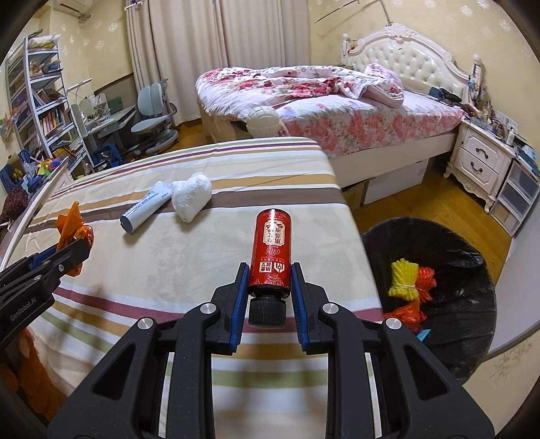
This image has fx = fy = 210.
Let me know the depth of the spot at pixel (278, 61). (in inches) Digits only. 92.4
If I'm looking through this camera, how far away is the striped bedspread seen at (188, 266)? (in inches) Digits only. 6.9
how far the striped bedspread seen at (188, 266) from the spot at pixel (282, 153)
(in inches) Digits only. 8.8
